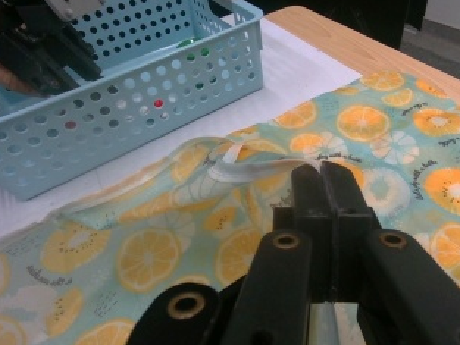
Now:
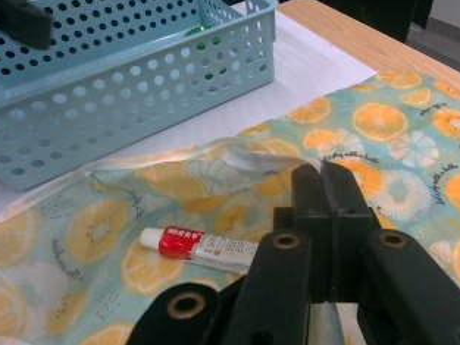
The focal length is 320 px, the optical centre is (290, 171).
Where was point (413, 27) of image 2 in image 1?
[408, 29]
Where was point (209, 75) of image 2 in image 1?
[200, 84]
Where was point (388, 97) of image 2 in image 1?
[372, 99]
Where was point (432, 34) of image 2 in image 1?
[428, 35]
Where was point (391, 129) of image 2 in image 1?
[374, 130]
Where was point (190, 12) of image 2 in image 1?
[183, 25]
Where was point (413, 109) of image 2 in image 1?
[395, 109]
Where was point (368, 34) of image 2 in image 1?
[355, 39]
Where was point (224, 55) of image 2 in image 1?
[213, 64]
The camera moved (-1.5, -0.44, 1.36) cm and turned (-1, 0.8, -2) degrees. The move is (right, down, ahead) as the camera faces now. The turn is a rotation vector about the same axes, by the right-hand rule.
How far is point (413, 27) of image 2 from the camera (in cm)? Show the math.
Same point in image 1: (408, 29)
Lens distortion: small
With the camera's turn undone = (408, 29) rotated by (1, -0.8, 2) degrees = (409, 27)
Parallax in x = 409 - 413 = -4 px, too small to triangulate
Depth ~ 169.7 cm
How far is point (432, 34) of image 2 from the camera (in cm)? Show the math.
Same point in image 1: (428, 35)
Lens distortion: small
With the camera's turn undone = (428, 35) rotated by (1, -0.8, 2) degrees = (428, 34)
Parallax in x = 428 - 432 = -4 px, too small to triangulate
Depth ~ 164.0 cm
